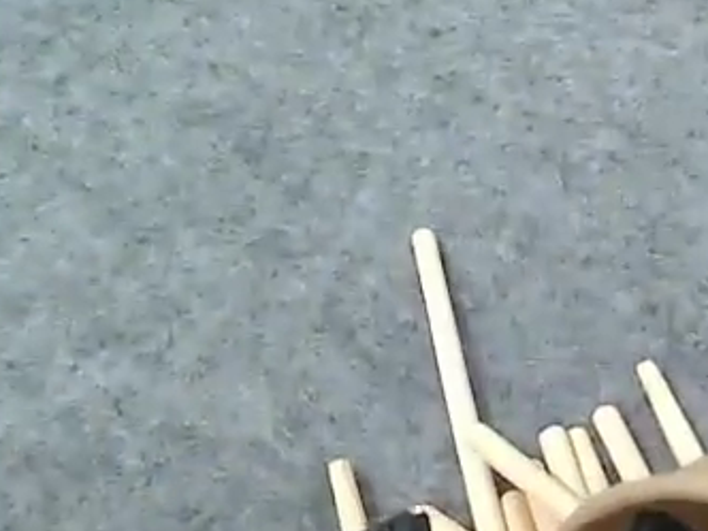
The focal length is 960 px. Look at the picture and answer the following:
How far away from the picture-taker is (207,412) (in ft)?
0.698

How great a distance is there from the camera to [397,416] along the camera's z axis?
204 mm

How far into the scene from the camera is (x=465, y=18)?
282 millimetres

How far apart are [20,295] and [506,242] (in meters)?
0.115

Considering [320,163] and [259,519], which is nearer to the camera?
[259,519]

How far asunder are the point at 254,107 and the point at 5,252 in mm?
72

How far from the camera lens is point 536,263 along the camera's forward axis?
22.4 cm

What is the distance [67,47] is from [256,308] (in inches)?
4.49

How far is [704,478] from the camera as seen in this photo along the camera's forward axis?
0.334 feet

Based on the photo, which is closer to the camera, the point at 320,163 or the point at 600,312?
the point at 600,312

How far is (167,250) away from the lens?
0.244 metres

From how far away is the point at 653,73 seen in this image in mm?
257

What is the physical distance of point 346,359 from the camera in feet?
0.707

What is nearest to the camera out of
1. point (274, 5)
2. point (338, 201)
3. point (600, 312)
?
point (600, 312)

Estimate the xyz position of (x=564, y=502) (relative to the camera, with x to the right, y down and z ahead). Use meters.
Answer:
(0.040, 0.045, 0.179)

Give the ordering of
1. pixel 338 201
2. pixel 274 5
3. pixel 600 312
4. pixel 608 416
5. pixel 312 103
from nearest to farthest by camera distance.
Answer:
pixel 608 416 < pixel 600 312 < pixel 338 201 < pixel 312 103 < pixel 274 5

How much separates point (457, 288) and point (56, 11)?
0.160 m

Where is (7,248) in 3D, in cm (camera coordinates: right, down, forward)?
(-8.3, -0.3, 25.2)

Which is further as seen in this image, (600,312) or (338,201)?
(338,201)

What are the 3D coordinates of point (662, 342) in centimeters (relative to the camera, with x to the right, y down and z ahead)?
(6.8, 1.7, 20.5)

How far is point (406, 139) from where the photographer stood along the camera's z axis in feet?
0.838

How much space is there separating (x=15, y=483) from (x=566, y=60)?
0.172m

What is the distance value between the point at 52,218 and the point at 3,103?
0.049 m
